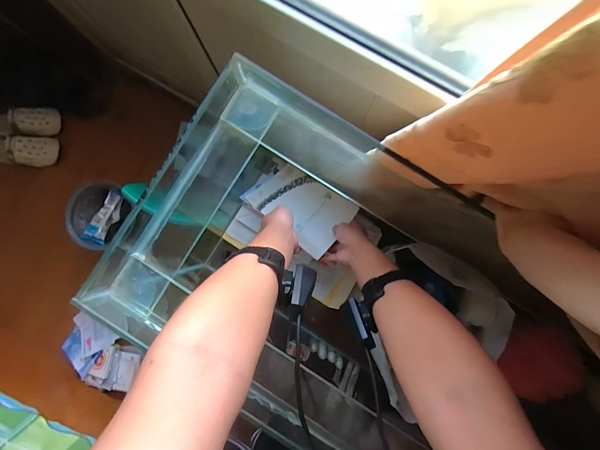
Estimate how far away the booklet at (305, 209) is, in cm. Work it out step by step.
Endpoints: (255, 185), (332, 245)
Real size ≈ 20.9 cm
Size in pixels = √((332 − 255)² + (245 − 185)²) = 98 px
Focal length ≈ 290 px
Distance = focal length × real size ÷ size in pixels = 290 × 20.9 ÷ 98 = 61.8 cm
